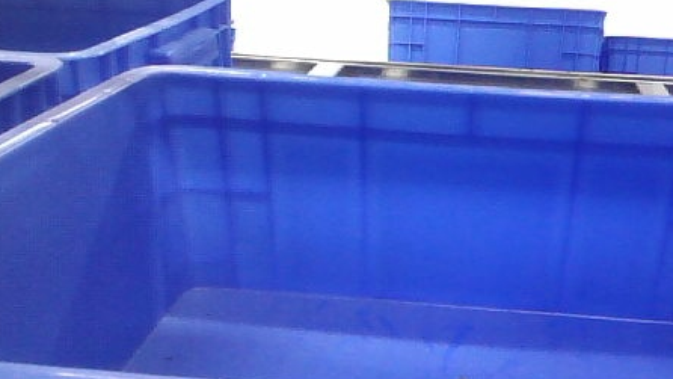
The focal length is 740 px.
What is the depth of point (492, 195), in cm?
49.0
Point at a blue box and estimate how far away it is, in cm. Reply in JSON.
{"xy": [162, 29], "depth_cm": 60.5}
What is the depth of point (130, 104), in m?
0.45
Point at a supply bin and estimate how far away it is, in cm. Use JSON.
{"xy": [11, 86], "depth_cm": 42.8}
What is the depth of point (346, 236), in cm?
51.2
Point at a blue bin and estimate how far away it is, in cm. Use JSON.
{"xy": [550, 38], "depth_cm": 145.7}
